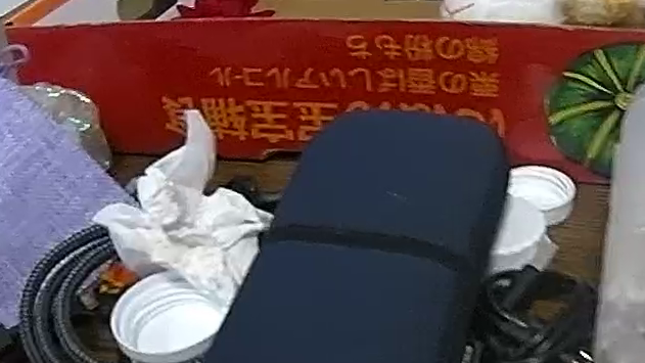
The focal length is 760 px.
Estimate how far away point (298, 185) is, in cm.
25.4
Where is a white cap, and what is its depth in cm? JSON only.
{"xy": [167, 323], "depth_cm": 23.7}
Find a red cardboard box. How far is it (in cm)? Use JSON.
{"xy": [366, 91], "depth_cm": 30.7}
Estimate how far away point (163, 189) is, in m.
0.237
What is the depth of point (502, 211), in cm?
25.0
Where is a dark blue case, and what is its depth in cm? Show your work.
Pixel: (361, 306)
Endpoints: (255, 258), (471, 346)
Size in pixels = √((471 − 255)² + (346 − 258)²) = 233 px
Actual size ≈ 7.1 cm
Depth = focal length × actual size / size in pixels = 760 × 7.1 / 233 = 23.2 cm
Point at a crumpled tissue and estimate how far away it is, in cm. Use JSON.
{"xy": [187, 219], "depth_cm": 24.1}
